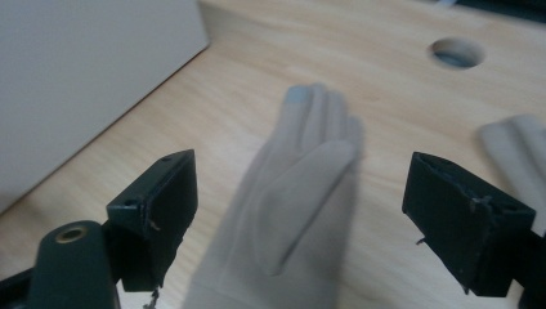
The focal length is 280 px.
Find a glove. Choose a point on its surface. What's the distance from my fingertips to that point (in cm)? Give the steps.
Where the fingertips would meet: at (294, 170), depth ≈ 11.2 cm
Glove: at (269, 265), depth ≈ 18.6 cm
Forward = object depth - fingertip depth = 18.6 - 11.2 = 7.4 cm
Right of the fingertips ≈ -1.1 cm
Down from the fingertips ≈ 6.8 cm
Total distance = √(forward² + right² + down²) = √(7.4² + (-1.1)² + 6.8²) = 10.1 cm
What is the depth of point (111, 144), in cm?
25.3
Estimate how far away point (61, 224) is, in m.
0.214
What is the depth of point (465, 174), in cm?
7.7
